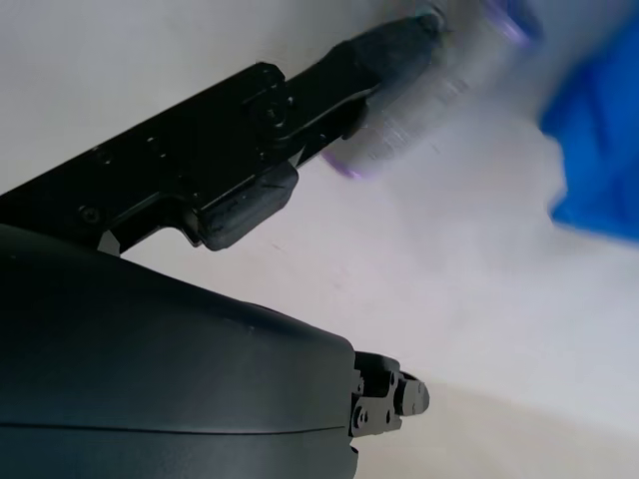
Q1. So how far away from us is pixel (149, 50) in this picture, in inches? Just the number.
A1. 10.2

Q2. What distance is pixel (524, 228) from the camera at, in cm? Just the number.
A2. 29.8

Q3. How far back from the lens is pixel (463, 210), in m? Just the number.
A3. 0.299

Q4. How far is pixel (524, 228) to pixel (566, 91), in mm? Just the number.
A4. 111

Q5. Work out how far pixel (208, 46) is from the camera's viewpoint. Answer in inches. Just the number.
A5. 9.7

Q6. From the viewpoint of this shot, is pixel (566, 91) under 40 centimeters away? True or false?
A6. true

